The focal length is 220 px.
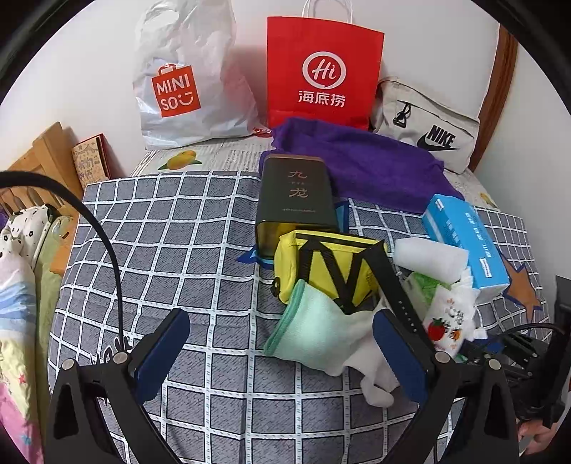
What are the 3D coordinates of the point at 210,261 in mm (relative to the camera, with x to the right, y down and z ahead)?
(-78, 15, 234)

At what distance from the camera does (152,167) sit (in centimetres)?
35.3

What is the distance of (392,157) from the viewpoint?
397 mm

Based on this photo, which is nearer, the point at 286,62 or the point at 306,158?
the point at 306,158

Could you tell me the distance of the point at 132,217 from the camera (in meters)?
0.269

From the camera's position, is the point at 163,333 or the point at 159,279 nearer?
the point at 163,333

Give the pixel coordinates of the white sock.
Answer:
(371, 378)

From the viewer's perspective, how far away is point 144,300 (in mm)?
199

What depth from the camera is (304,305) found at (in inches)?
7.03

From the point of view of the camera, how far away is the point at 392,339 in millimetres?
83

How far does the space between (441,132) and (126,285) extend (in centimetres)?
66.7

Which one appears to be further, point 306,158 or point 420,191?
point 420,191

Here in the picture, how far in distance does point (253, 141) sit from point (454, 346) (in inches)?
18.38

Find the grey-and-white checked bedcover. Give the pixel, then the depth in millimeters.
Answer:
[171,250], 241 millimeters

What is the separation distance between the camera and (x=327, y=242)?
0.198 m

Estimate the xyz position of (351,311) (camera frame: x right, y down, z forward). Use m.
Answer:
(0.069, 0.062, 0.202)

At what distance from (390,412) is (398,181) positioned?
0.358 m

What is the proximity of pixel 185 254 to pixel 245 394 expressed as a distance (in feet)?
0.545

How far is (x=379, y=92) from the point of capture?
386 millimetres
